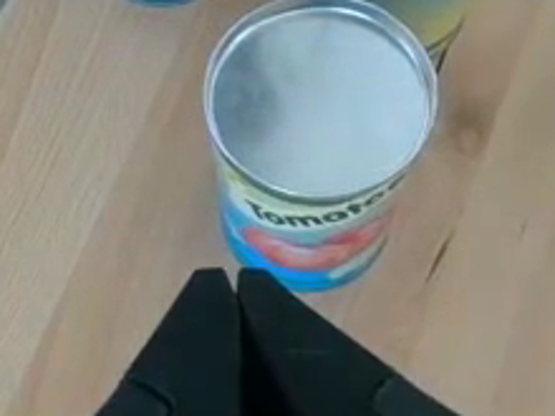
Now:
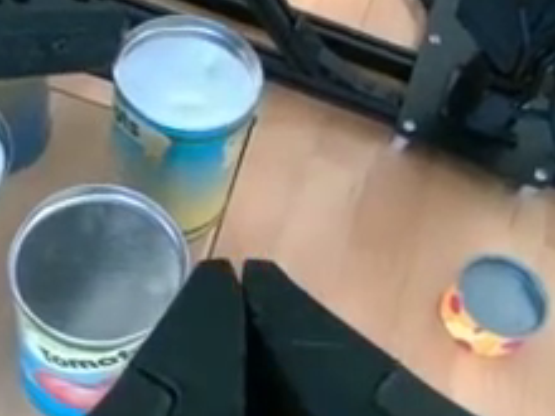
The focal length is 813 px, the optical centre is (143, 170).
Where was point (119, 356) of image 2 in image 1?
[349, 210]
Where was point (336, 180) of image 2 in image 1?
out of view
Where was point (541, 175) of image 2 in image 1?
out of view
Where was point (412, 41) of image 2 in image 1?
out of view
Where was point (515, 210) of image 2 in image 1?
out of view
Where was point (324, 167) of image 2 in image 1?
out of view
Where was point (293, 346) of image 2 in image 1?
on the gripper
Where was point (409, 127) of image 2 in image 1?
out of view
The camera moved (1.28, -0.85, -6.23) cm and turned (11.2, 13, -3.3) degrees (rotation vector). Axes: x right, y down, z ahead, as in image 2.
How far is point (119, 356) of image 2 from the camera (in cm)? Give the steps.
In image 1: (349, 210)
Lens distortion: small
Without the rotation = (349, 210) rotated by (-11.2, -13, 3.3) degrees = (156, 376)
Disparity in x = 156 − 119 = 37 px
Pixels from centre = 156 − 143 = 13 px
Depth = (focal length × move right − pixels from centre × move ahead) / disparity = (813 × 1.28 − 13 × (-6.23)) / 37 = (1040.64 − (-80.99)) / 37 = 1121.63 / 37 = 30.3 cm
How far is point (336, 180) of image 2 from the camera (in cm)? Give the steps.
In image 1: out of view, so can't triangulate
Estimated depth ≈ 63.9 cm
